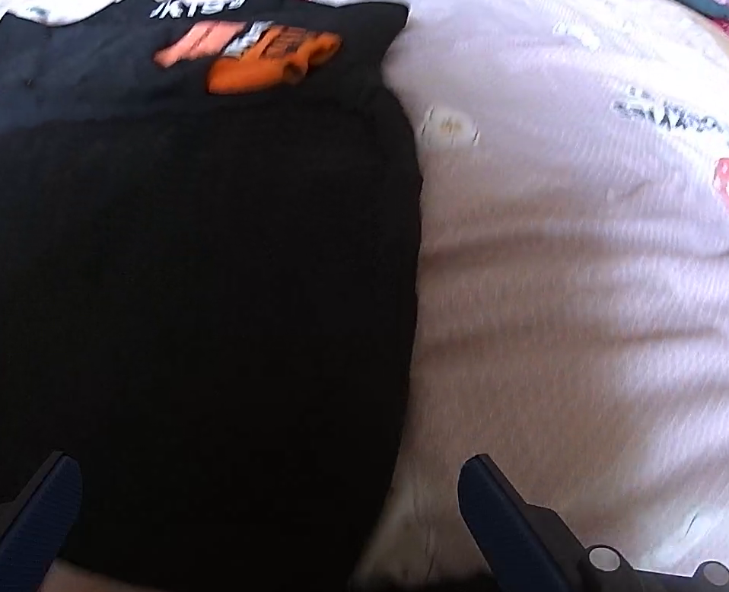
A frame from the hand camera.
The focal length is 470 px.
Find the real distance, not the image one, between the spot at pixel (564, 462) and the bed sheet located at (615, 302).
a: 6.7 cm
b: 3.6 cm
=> a: 6.7 cm
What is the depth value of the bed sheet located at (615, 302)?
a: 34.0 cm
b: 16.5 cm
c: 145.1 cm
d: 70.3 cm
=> b: 16.5 cm
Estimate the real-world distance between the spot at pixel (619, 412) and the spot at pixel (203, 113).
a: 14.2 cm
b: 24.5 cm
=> b: 24.5 cm
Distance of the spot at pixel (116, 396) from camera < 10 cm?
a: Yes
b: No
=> b: No
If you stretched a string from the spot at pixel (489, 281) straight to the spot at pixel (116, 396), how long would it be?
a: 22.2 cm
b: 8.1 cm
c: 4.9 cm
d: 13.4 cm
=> d: 13.4 cm
